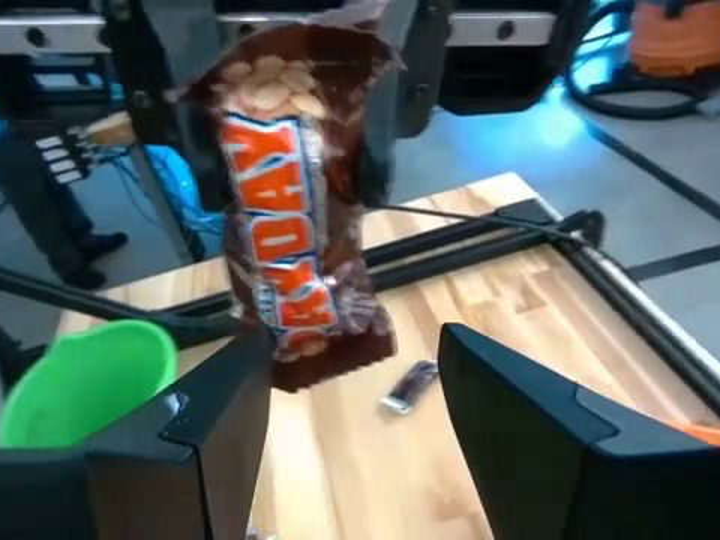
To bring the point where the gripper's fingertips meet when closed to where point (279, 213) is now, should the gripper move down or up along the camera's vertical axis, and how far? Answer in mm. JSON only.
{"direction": "up", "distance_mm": 29}

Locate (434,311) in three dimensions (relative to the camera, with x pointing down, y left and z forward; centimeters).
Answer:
(5.1, -9.0, 61.3)

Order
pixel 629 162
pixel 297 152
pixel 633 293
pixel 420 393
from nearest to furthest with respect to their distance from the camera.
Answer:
pixel 297 152 → pixel 420 393 → pixel 633 293 → pixel 629 162

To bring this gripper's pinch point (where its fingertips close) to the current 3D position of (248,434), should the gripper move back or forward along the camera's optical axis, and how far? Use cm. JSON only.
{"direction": "back", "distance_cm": 2.9}

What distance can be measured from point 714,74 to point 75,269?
338.4 cm

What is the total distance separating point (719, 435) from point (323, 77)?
36.6cm

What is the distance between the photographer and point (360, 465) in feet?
1.554

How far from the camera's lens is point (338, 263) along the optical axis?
0.097 metres

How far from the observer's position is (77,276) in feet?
7.108

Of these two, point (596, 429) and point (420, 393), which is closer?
point (596, 429)

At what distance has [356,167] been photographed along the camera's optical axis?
0.092m

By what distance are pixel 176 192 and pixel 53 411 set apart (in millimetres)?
1382

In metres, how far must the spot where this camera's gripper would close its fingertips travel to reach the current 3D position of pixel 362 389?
0.446

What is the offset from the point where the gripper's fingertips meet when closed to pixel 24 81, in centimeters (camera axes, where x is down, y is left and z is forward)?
(-7.9, 11.0, 3.9)

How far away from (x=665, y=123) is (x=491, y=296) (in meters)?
2.413

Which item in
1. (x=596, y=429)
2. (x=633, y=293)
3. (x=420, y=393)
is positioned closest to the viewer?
(x=596, y=429)

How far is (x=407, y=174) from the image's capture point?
100.95 inches

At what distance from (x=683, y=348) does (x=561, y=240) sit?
0.649 feet

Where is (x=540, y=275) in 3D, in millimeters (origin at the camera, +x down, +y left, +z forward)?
(6, -224, 629)

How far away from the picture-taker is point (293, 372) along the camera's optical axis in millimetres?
107

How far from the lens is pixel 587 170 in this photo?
90.04 inches

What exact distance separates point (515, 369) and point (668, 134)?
281.0cm

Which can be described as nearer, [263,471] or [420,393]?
[263,471]

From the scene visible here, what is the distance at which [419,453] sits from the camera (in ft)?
1.554

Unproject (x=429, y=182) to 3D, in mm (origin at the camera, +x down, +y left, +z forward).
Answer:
(-437, -340, 2461)

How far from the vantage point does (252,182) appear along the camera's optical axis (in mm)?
89

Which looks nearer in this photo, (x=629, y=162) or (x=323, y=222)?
(x=323, y=222)
